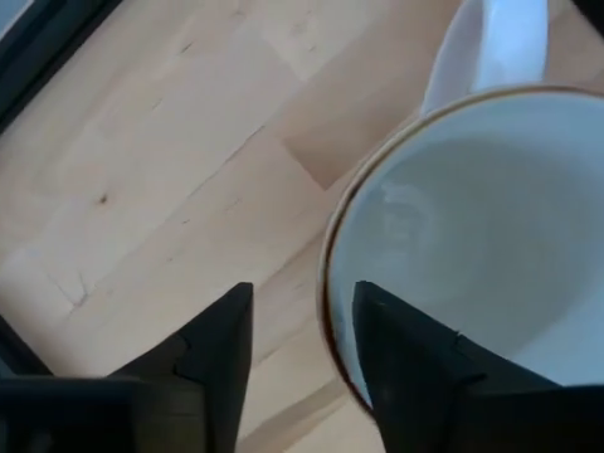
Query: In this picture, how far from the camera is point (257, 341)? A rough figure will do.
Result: 8 inches from the camera.
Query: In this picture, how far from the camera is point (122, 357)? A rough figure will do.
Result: 9 inches from the camera.
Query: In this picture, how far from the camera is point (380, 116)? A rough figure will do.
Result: 8 inches from the camera.
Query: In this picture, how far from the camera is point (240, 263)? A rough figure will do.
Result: 8 inches from the camera.
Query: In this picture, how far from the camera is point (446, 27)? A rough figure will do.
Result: 8 inches from the camera.
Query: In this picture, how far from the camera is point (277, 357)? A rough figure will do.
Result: 8 inches from the camera.
